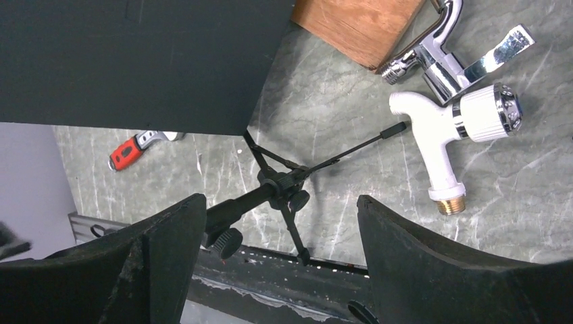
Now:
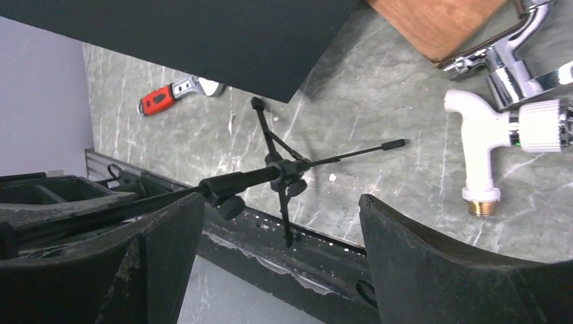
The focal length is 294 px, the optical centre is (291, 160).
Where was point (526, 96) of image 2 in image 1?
[462, 88]
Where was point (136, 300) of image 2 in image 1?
on the gripper
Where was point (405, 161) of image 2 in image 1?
[369, 171]
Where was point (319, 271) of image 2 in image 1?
[314, 296]
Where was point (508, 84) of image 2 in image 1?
[443, 79]
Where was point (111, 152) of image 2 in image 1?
[93, 212]
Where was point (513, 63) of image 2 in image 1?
[444, 57]
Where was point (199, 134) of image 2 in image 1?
[172, 180]
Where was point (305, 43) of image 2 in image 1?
[243, 75]
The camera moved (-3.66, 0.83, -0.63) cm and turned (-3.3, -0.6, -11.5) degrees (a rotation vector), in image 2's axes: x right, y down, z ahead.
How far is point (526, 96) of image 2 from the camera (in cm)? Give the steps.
In image 1: (462, 88)
Lens distortion: small
Corrected for the turn = (462, 88) rotated by (3.3, 0.6, 11.5) degrees = (481, 106)
Parallax in x = 481 - 526 = -45 px
Pixels from centre = 481 - 291 = 190 px
Depth = (focal length * move right - pixels from centre * move ahead) / parallax = (294 * (-3.66) - 190 * (-0.63)) / (-45) = (-1076.04 - (-119.7)) / (-45) = -956.34 / (-45) = 21.3 cm
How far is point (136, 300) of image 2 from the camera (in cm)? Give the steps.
In image 1: it moves with the camera, so can't triangulate
Depth by eye: about 8.5 cm
